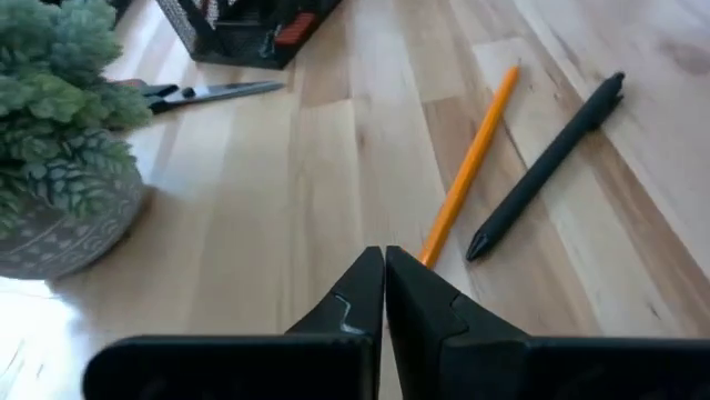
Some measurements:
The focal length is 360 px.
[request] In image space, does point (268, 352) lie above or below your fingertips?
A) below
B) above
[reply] A) below
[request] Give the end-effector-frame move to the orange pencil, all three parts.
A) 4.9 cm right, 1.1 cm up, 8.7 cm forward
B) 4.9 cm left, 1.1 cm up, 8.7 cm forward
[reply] A) 4.9 cm right, 1.1 cm up, 8.7 cm forward
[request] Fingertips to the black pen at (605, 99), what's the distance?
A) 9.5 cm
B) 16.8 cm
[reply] B) 16.8 cm
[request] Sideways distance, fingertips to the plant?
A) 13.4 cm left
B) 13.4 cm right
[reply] A) 13.4 cm left
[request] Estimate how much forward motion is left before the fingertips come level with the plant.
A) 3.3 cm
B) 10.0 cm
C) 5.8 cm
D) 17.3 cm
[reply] C) 5.8 cm
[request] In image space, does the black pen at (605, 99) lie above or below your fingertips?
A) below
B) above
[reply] B) above
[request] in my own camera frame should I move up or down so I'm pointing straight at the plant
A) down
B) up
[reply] B) up
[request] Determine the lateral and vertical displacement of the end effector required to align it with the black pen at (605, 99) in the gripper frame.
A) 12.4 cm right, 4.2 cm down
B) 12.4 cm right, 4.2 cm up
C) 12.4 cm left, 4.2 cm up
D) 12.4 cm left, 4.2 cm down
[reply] B) 12.4 cm right, 4.2 cm up
